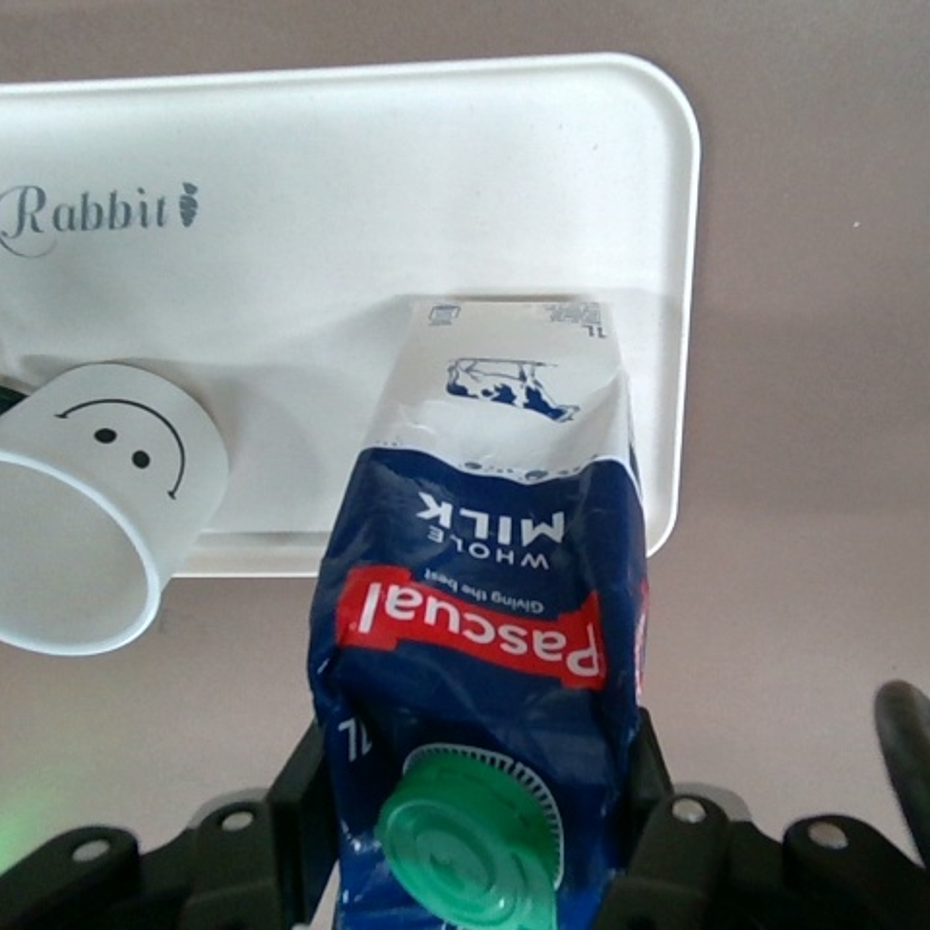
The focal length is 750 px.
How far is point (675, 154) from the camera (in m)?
0.270
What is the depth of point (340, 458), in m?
0.342
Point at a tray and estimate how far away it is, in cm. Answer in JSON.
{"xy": [231, 233], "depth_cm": 29.1}
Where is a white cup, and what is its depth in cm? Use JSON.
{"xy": [51, 527], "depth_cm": 31.3}
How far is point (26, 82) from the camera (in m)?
0.268
